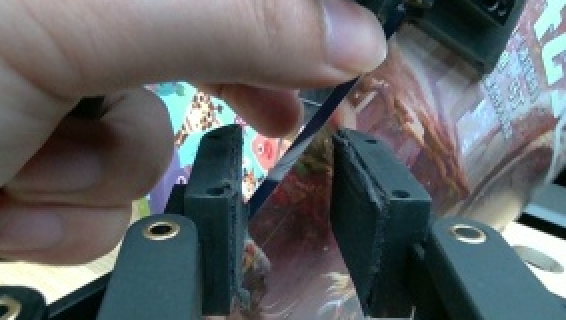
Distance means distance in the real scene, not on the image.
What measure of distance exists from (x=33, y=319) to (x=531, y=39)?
0.537ft

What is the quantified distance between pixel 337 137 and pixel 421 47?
0.031 meters

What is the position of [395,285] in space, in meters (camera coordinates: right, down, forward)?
(0.024, 0.027, 0.095)

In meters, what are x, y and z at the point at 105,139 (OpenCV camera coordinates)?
(-0.030, -0.004, 0.070)

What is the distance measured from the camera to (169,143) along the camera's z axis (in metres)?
0.081

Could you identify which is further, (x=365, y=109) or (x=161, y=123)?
(x=365, y=109)

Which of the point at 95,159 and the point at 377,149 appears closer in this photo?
the point at 95,159

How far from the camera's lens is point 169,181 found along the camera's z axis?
0.303 m

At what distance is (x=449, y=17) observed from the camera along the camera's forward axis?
0.335ft

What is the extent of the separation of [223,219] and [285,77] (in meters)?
0.035

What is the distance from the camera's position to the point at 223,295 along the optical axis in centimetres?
9.2

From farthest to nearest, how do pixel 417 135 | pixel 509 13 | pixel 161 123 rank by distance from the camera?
1. pixel 417 135
2. pixel 509 13
3. pixel 161 123

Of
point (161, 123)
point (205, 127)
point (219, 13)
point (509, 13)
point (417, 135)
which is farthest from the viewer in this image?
point (205, 127)

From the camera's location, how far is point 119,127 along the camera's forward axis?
7.3 centimetres

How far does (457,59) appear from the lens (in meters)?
0.123

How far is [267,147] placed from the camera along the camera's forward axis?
0.428 metres

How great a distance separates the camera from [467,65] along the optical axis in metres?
0.128

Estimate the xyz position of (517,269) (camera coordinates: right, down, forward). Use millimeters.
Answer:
(40, 18, 77)

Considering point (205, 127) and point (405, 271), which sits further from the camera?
point (205, 127)

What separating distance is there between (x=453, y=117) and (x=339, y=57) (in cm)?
8.9

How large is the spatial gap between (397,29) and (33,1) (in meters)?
0.081

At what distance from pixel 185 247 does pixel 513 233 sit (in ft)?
1.761

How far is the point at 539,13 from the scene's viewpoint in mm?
149
